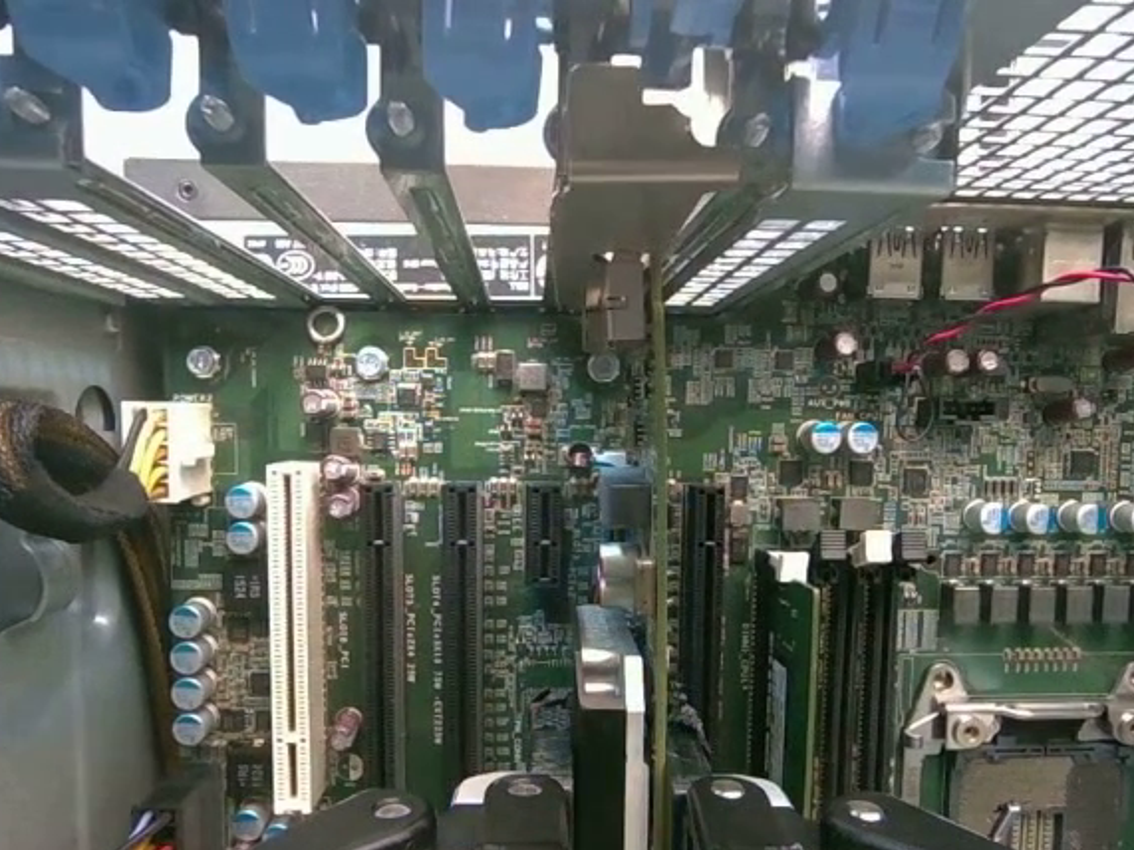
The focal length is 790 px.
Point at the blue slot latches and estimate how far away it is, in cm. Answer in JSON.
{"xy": [298, 48], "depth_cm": 7.6}
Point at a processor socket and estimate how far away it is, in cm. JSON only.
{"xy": [1041, 763], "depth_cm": 21.1}
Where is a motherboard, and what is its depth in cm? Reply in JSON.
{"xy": [457, 425], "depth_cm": 19.9}
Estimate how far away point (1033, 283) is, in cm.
17.9
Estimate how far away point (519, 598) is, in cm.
20.3
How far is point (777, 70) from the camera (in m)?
0.089
